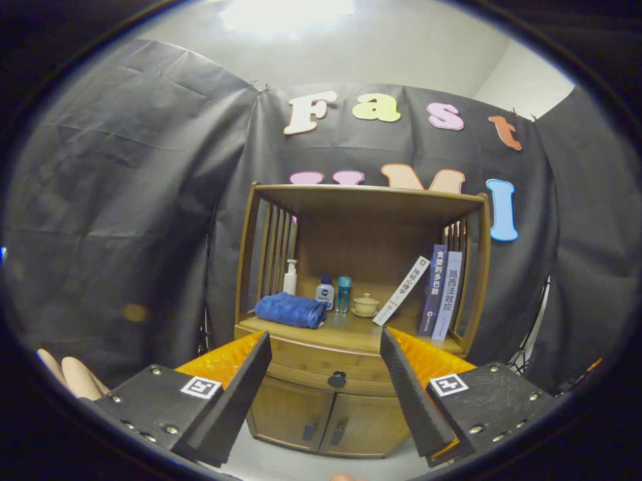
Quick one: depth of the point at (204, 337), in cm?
83.5 centimeters
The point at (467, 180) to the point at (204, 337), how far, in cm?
143.7 centimeters
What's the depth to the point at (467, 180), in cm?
74.9 centimeters
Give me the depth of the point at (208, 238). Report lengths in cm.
86.3 centimeters
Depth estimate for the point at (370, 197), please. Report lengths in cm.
49.6 centimeters
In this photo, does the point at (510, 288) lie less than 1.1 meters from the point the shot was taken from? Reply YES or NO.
YES
